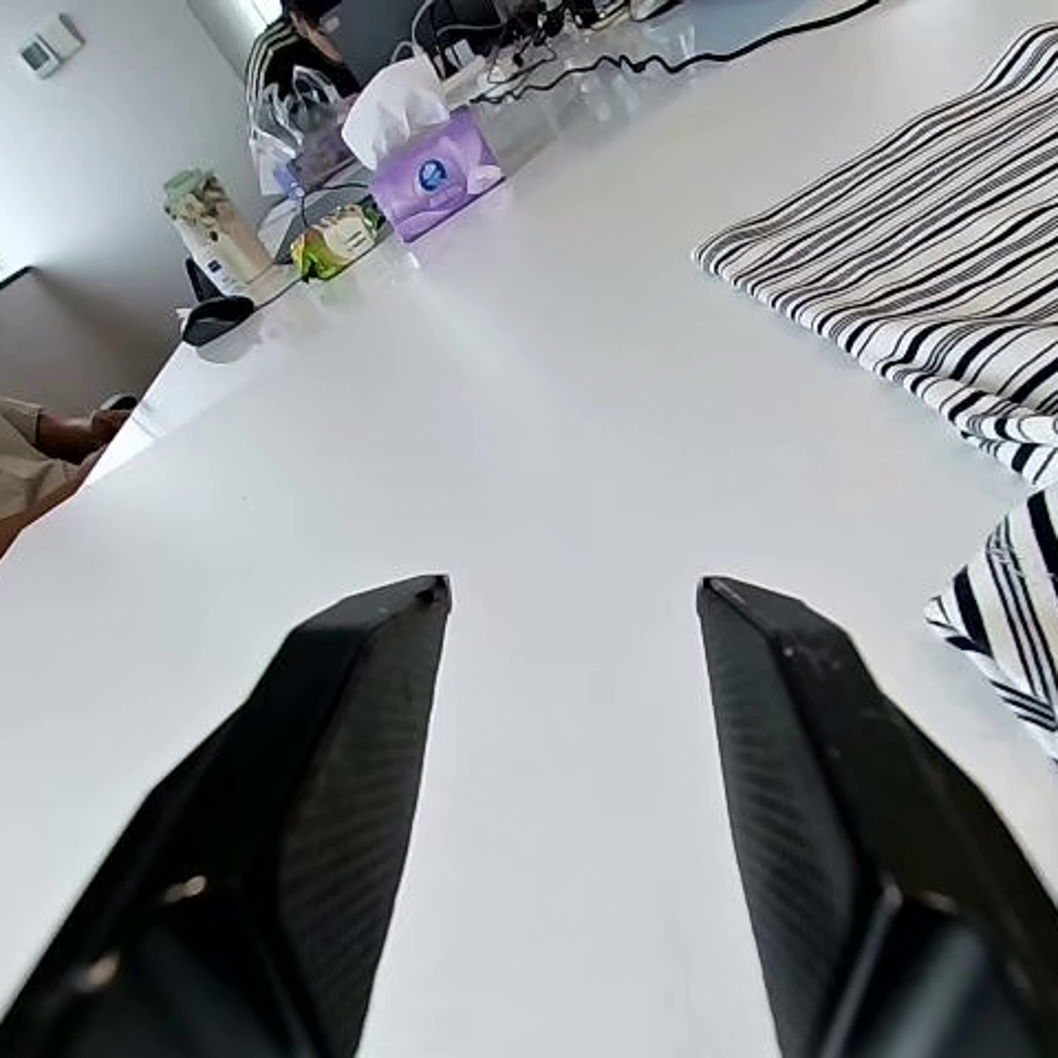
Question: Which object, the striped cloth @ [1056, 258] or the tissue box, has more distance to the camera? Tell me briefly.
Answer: the tissue box

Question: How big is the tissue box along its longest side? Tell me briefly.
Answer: 123 mm, roughly.

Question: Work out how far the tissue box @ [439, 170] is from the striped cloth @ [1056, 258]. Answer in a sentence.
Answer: It's about 595 mm.

